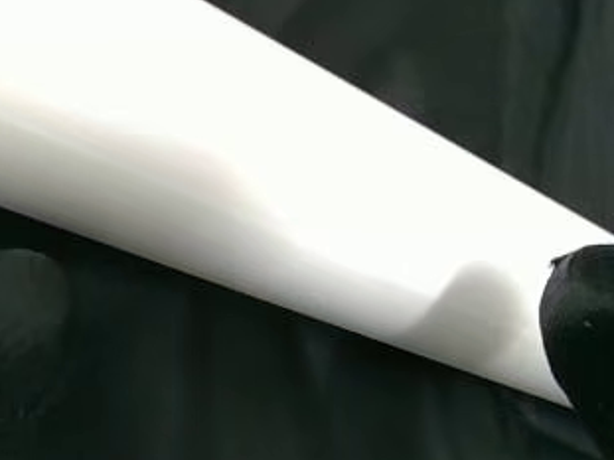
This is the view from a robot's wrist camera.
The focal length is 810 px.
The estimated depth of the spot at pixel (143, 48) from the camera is 9.5 centimetres.
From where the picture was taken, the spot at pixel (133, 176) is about 9.7 centimetres away.
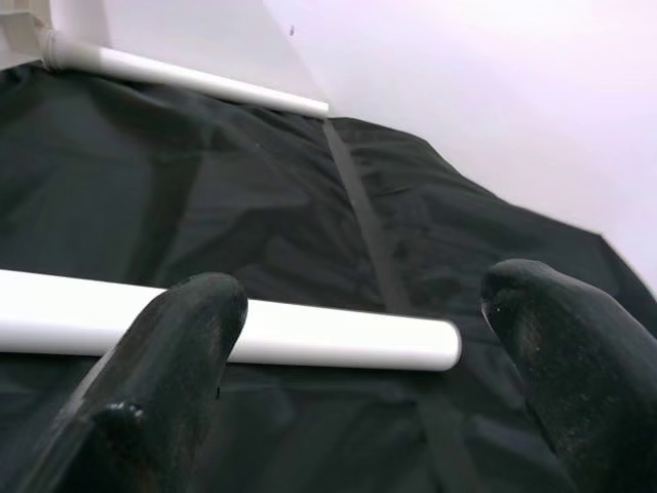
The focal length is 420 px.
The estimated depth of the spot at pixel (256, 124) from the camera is 47.1 centimetres.
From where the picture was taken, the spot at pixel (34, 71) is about 48.1 centimetres away.
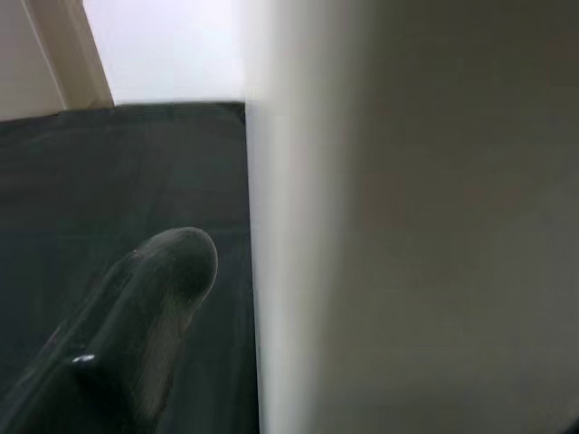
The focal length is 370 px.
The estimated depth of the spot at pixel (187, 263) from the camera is 7.9 centimetres.
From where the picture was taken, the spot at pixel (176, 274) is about 7.5 centimetres away.
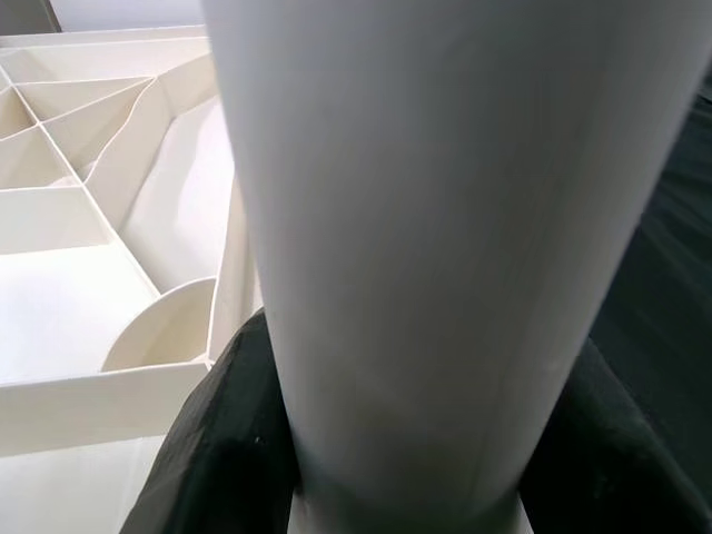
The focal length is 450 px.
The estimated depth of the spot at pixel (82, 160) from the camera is 26.3 centimetres.
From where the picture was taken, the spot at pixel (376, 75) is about 4.2 centimetres away.
